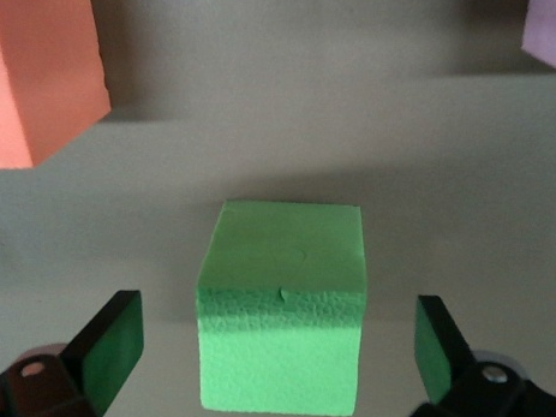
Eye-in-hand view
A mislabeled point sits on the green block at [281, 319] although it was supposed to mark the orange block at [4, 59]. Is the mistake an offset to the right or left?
Right
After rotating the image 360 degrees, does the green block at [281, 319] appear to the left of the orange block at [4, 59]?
No
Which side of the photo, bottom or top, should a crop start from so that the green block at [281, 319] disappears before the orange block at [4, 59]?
Bottom
